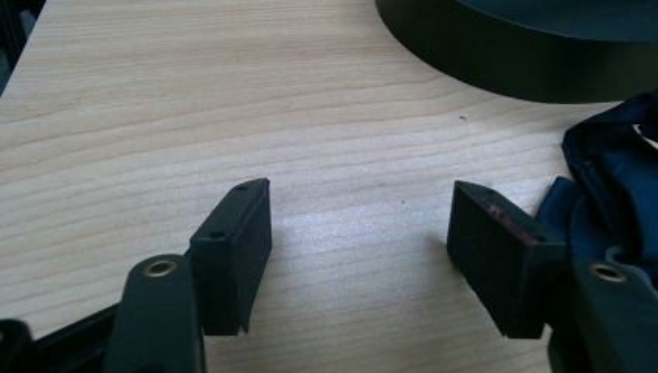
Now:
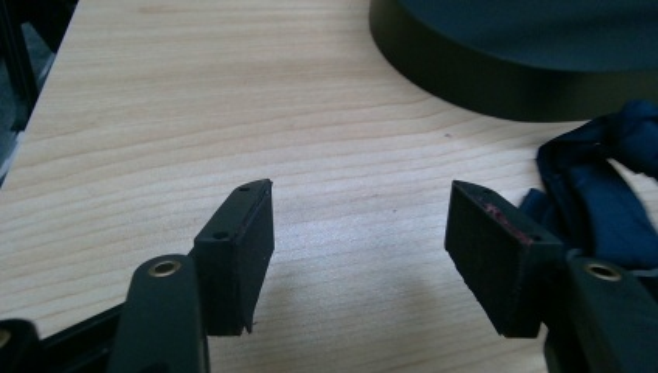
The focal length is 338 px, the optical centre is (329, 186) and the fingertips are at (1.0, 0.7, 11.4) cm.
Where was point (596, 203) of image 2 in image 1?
[638, 192]
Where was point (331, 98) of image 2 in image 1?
[332, 77]
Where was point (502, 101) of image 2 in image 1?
[524, 80]
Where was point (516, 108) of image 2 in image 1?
[538, 87]
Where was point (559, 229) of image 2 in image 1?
[593, 221]
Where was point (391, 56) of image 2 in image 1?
[399, 32]
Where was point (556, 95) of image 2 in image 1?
[584, 72]
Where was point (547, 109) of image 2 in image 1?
[574, 88]
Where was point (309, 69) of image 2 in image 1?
[309, 45]
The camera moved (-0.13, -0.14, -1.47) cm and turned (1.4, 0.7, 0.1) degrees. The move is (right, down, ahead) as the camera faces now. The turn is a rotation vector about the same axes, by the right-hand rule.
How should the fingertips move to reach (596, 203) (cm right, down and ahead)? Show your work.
Match in image 1: (638, 192)
Lens distortion: small
Without the rotation = (638, 192) rotated by (-1.4, -0.7, -0.1) degrees = (631, 200)
Shift in x = 631 - 596 = 35 px
Pixels from centre = 631 - 329 = 302 px
Depth = (focal length * move right - pixels from centre * move ahead) / shift = (338 * (-0.13) - 302 * (-1.47)) / 35 = (-43.94 - (-443.94)) / 35 = 400 / 35 = 11.4 cm
Right of the camera = (x - centre x) * depth / focal length = (596 - 329) * 11.4 / 338 = 9.0 cm
Down from the camera = (y - centre y) * depth / focal length = (203 - 186) * 11.4 / 338 = 0.6 cm
Offset = (right, down, depth) - fingertips = (9.0, 0.6, 11.4) - (1.0, 0.7, 11.4) = (8.0, -0.1, 0.0) cm
If I closed now, would that point be between the fingertips? no
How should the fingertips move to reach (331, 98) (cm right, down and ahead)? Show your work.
Match in image 1: (332, 77)
Lens distortion: small
Without the rotation = (332, 77) rotated by (-1.4, -0.7, -0.1) degrees = (328, 86)
Shift in y = 86 - 98 = -12 px
Pixels from centre = 86 - 186 = -100 px
Depth = (focal length * move down - pixels from centre * move ahead) / shift = (338 * (-0.14) - (-100) * (-1.47)) / (-12) = (-47.32 - 147) / (-12) = -194.32 / (-12) = 16.2 cm
Right of the camera = (x - centre x) * depth / focal length = (331 - 329) * 16.2 / 338 = 0.1 cm
Down from the camera = (y - centre y) * depth / focal length = (98 - 186) * 16.2 / 338 = -4.2 cm
Offset = (right, down, depth) - fingertips = (0.1, -4.2, 16.2) - (1.0, 0.7, 11.4) = (-0.9, -4.9, 4.8) cm
If I closed now, would that point be between the fingertips? no
